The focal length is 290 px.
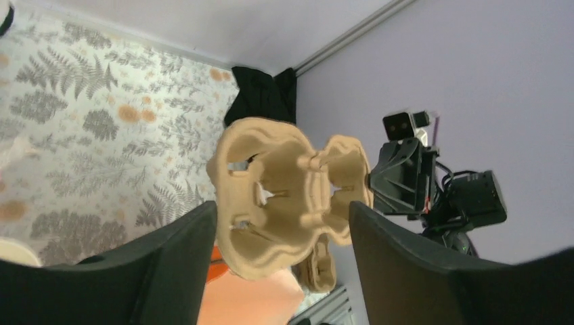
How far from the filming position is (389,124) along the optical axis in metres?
0.433

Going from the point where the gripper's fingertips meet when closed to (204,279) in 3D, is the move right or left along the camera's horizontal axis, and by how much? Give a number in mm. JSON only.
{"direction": "left", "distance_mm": 34}

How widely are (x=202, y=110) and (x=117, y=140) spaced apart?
0.227 metres

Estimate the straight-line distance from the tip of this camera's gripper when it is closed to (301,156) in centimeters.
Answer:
8.9

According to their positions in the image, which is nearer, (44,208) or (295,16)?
(44,208)

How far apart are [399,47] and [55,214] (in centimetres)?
86.7

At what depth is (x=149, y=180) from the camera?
22.60 inches

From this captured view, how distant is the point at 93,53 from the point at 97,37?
1.63 inches

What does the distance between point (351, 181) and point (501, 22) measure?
2.133 ft

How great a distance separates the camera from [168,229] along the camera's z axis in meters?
0.102

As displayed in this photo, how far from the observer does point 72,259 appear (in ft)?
1.454

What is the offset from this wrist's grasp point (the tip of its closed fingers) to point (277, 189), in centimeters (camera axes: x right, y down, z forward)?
(-0.7, 0.1, 9.2)

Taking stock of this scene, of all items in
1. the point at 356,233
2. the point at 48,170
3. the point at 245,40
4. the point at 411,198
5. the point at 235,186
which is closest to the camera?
the point at 356,233

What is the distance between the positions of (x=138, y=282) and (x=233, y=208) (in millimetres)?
126

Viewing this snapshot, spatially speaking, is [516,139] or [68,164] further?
[516,139]

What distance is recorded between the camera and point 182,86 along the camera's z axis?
27.81 inches

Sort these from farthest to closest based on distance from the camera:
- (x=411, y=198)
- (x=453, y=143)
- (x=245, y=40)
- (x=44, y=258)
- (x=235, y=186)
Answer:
(x=245, y=40), (x=453, y=143), (x=44, y=258), (x=411, y=198), (x=235, y=186)

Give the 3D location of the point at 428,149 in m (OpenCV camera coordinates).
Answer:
(0.188, -0.022, 0.387)

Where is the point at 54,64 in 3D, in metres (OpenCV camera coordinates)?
(-0.415, -0.179, 0.510)

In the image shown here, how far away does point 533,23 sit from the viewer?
63.3 centimetres

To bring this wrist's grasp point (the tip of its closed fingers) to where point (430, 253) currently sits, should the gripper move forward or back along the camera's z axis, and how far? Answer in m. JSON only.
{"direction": "back", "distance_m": 0.072}

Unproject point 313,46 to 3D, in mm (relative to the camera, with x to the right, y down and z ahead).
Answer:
(80, -377, 918)

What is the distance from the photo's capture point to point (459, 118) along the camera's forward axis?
0.727 m

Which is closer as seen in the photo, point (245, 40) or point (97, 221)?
point (97, 221)

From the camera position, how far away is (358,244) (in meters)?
0.131

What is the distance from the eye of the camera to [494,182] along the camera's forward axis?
381 millimetres

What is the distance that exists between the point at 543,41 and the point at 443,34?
0.206 meters
